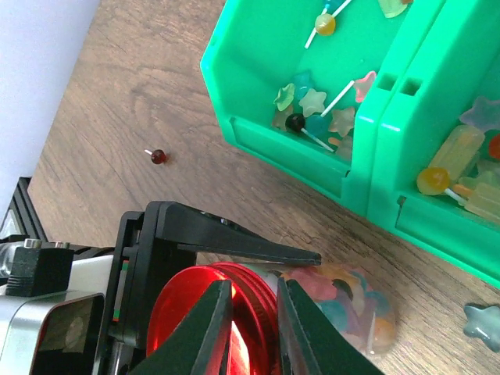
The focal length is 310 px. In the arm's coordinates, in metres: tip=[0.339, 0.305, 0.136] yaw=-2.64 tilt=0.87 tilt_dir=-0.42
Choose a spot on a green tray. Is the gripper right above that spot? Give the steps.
Green tray: pixel (255, 51)
Going straight down, the gripper lands at: (253, 297)
Gap right in the image ≈ -0.045 m
Gap up in the image ≈ 0.147 m
Image right, in the arm's axes = (cos(yaw), sin(yaw)) = (cos(-2.64), sin(-2.64)) = (-0.877, -0.481)
Image up, in the arm's axes = (-sin(yaw), cos(yaw)) = (0.481, -0.877)
Move = gap right · image right + gap up · image up = -0.045 · (-0.877, -0.481) + 0.147 · (0.481, -0.877) = (0.110, -0.107) m
Goal = tip + move = (0.339, 0.305) + (0.110, -0.107) = (0.449, 0.198) m
Distance to move = √(0.110² + (-0.107)²) = 0.153 m
Lined up (within 0.02 m)? 0.153 ≥ 0.02, so no
